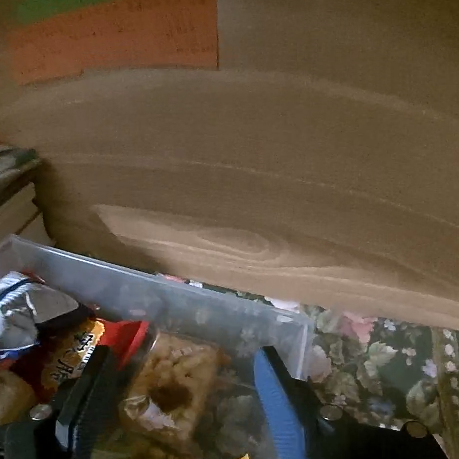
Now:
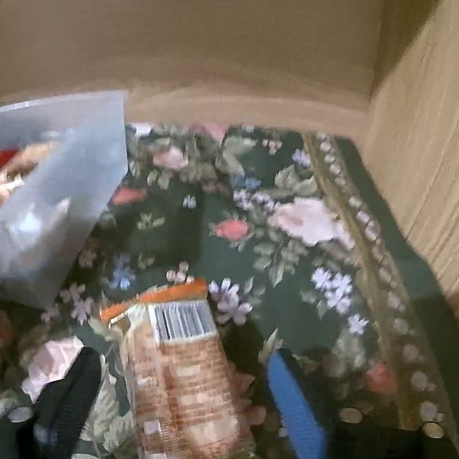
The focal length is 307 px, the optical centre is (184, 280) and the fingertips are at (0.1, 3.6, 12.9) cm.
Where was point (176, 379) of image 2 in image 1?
out of view
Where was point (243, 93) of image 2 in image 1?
[392, 283]
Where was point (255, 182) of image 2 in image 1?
[390, 406]
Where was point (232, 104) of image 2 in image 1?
[377, 291]
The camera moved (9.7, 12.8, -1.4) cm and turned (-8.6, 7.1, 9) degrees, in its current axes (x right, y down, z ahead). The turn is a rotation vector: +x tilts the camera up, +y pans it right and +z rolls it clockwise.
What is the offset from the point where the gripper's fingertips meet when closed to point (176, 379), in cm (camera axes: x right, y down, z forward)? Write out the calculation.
Same point in image 1: out of view, so can't triangulate
Depth ≈ 10.6 cm
Right of the camera ≈ -0.3 cm
Down from the camera ≈ 3.6 cm
From the fingertips = (right, down, depth) − fingertips = (-0.3, 3.6, 10.6) − (0.1, 3.6, 12.9) = (-0.4, 0.0, -2.3) cm
Between the fingers? yes
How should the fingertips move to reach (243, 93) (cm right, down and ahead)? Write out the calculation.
Same point in image 1: (392, 283)
Lens distortion: too large to triangulate
Depth ≈ 26.5 cm
Right of the camera ≈ 5.9 cm
Down from the camera ≈ -18.9 cm
From the fingertips = (right, down, depth) − fingertips = (5.9, -18.9, 26.5) − (0.1, 3.6, 12.9) = (5.8, -22.5, 13.6) cm
Between the fingers? no
